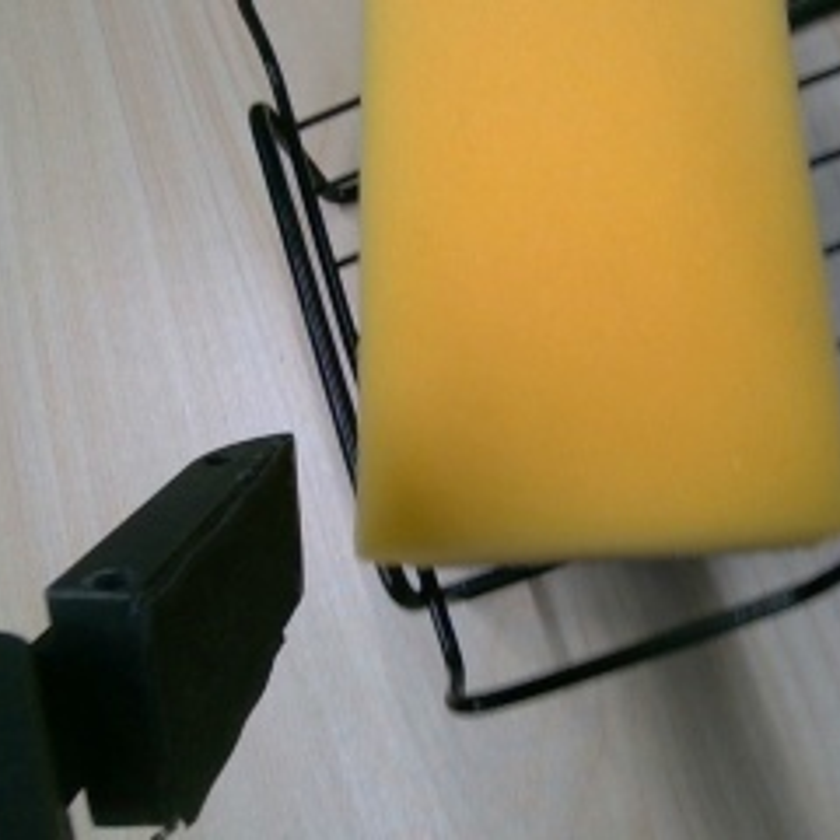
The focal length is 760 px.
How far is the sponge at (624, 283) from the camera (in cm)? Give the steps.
True span ≈ 7.1 cm
Opposite edges: (362, 283), (824, 283)
Span in the image = 824 - 362 = 462 px
Depth = focal length * true span / span in the image = 760 * 7.1 / 462 = 11.7 cm
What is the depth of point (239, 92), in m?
0.213
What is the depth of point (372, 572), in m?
0.179
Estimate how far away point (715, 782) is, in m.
0.159
